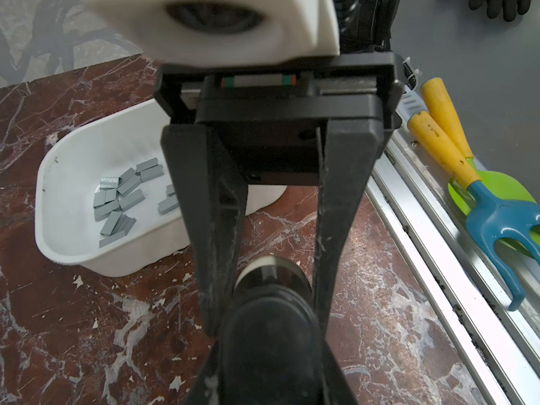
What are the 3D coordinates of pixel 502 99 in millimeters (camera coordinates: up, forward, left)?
(124, 352, -300)

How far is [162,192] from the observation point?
32.7cm

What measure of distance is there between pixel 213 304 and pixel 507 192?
30.0 cm

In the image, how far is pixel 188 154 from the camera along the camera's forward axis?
106 millimetres

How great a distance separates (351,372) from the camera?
0.217m

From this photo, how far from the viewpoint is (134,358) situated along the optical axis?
238mm

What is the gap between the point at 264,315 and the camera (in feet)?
0.238

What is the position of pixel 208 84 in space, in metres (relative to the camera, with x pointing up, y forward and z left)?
(0.044, 0.111, 0.024)

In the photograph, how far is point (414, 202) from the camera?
0.290 metres

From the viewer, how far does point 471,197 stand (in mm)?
271

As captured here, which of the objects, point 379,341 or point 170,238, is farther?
point 170,238

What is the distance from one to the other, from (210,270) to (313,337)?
50 millimetres

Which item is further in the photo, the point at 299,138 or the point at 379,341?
the point at 379,341

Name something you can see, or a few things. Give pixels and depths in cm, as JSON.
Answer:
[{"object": "stapler", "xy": [268, 379], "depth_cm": 7.0}, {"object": "white tray", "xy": [63, 229], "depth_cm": 26.4}]

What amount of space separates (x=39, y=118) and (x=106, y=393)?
0.408 m

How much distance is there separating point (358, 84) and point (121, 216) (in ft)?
0.950

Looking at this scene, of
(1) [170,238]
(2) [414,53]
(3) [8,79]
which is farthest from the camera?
(3) [8,79]

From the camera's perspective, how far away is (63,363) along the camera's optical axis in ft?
0.795
